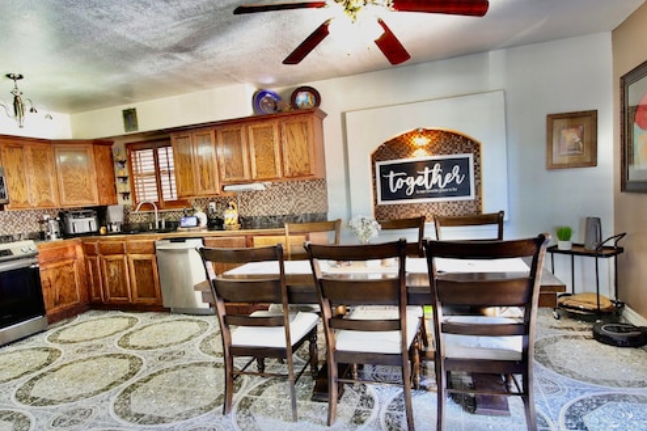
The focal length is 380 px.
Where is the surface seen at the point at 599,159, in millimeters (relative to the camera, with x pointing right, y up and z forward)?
(2562, 518, 3575)

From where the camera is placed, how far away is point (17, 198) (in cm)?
423

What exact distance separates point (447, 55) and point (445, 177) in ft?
3.96

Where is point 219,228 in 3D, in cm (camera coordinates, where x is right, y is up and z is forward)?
(-126, -16, 464)

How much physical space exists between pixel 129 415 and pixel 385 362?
5.16 ft

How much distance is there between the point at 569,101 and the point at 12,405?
16.6ft

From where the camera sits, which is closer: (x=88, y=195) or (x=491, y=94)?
(x=491, y=94)

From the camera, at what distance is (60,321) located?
4.25m

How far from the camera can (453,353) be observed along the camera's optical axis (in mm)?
1795

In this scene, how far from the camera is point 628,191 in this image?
323 cm

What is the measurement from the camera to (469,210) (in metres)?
3.96

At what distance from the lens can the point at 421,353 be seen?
2.48m

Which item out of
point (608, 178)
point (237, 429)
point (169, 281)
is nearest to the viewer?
point (237, 429)

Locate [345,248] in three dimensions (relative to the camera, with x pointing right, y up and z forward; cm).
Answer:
(10, -15, 172)

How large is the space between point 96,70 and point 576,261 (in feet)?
16.2

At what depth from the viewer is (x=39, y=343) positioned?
3.59 m

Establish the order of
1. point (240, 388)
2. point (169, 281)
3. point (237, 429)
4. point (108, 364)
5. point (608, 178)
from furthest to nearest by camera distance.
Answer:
1. point (169, 281)
2. point (608, 178)
3. point (108, 364)
4. point (240, 388)
5. point (237, 429)

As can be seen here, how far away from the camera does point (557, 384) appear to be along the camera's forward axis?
7.51ft

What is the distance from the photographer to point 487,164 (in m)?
3.86

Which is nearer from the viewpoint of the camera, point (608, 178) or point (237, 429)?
point (237, 429)

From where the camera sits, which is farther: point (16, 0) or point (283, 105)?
point (283, 105)

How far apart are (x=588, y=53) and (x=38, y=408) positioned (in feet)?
16.9

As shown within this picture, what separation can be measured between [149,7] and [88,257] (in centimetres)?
323
